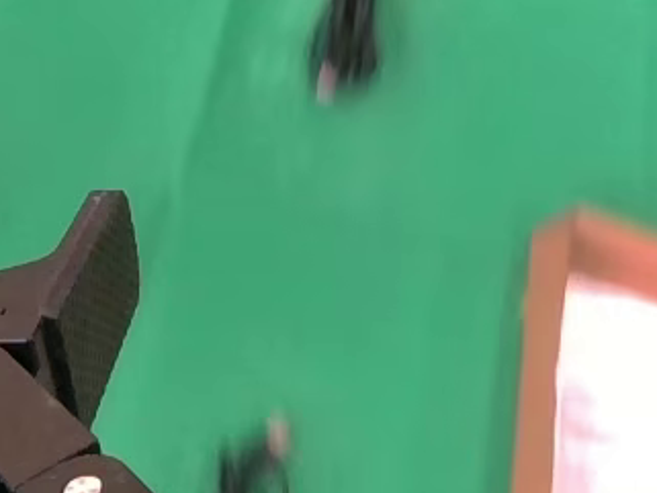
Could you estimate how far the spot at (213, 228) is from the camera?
51.9 cm.
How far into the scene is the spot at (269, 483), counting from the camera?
48.5 cm.
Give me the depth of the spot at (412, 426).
52.4 cm.
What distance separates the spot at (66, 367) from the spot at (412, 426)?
42.4 cm.
